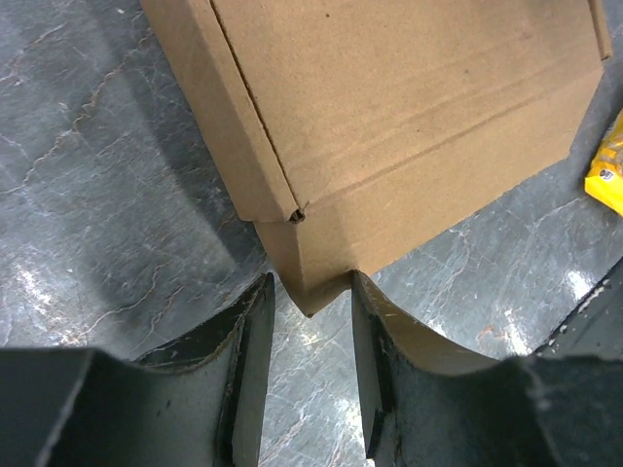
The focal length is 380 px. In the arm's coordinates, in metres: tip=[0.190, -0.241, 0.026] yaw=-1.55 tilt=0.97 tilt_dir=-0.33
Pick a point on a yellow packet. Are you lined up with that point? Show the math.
Yellow packet: pixel (604, 177)
Spot straight below the gripper: (311, 284)
Gap right in the picture ≈ 0.225 m
Gap up in the picture ≈ 0.059 m
Picture right, in the arm's axes = (cos(yaw), sin(yaw)) = (cos(-1.55), sin(-1.55)) = (0.021, -1.000)
Picture up, in the arm's axes = (-sin(yaw), cos(yaw)) = (1.000, 0.021)
Move = gap right * picture right + gap up * picture up = 0.225 * (0.021, -1.000) + 0.059 * (1.000, 0.021) = (0.064, -0.224) m
Goal = tip + move = (0.190, -0.241) + (0.064, -0.224) = (0.254, -0.465) m
Distance to move = sqrt(0.064^2 + (-0.224)^2) = 0.233 m
Lined up (within 0.02 m)? 0.233 >= 0.02, so no
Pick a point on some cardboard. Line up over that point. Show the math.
Cardboard: pixel (364, 122)
Spot straight below the gripper: (311, 284)
Gap right in the picture ≈ 0.004 m
Gap up in the picture ≈ 0.056 m
Picture right, in the arm's axes = (cos(yaw), sin(yaw)) = (cos(-1.55), sin(-1.55)) = (0.021, -1.000)
Picture up, in the arm's axes = (-sin(yaw), cos(yaw)) = (1.000, 0.021)
Move = gap right * picture right + gap up * picture up = 0.004 * (0.021, -1.000) + 0.056 * (1.000, 0.021) = (0.056, -0.003) m
Goal = tip + move = (0.190, -0.241) + (0.056, -0.003) = (0.246, -0.244) m
Distance to move = sqrt(0.056^2 + (-0.003)^2) = 0.056 m
Lined up already (within 0.02 m)? 0.056 >= 0.02, so no
